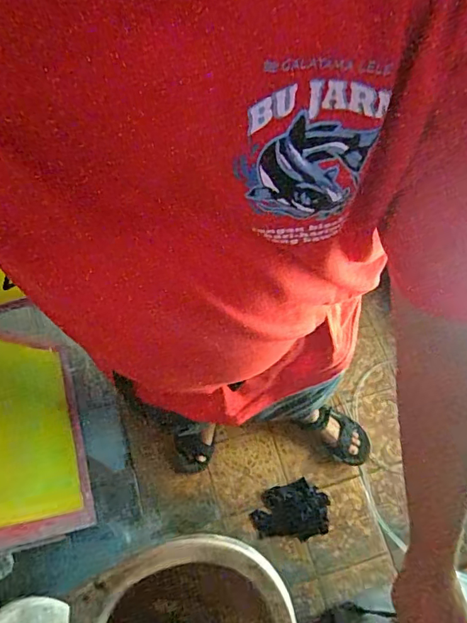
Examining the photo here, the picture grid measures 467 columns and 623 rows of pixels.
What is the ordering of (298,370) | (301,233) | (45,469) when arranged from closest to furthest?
(301,233) → (298,370) → (45,469)

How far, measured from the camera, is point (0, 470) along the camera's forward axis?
3.645 feet

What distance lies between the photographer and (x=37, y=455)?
1200 mm

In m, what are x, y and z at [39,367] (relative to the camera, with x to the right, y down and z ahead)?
(-0.530, 0.152, 1.319)

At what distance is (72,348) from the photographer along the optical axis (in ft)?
4.68

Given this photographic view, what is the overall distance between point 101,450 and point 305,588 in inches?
25.01

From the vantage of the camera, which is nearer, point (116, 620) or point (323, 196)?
point (323, 196)

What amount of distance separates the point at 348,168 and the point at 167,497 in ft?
3.98

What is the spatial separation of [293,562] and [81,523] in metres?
0.56

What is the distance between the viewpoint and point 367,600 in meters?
1.14

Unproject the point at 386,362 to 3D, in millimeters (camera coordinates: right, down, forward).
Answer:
(434, 146, 1372)

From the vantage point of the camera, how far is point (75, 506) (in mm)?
1218

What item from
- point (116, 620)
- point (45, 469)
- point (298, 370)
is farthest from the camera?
point (45, 469)

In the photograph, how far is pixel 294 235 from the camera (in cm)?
26.6

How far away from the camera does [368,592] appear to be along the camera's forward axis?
3.766 ft

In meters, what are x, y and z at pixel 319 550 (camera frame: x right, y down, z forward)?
(0.217, 0.604, 1.215)

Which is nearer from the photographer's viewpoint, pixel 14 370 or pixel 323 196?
pixel 323 196

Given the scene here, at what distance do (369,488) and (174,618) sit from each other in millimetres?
583

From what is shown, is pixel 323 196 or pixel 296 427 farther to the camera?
pixel 296 427

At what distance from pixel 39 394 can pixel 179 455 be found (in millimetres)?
408

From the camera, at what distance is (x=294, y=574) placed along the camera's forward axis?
3.914 ft

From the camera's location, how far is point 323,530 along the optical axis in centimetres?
123.8

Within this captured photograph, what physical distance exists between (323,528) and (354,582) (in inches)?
5.31
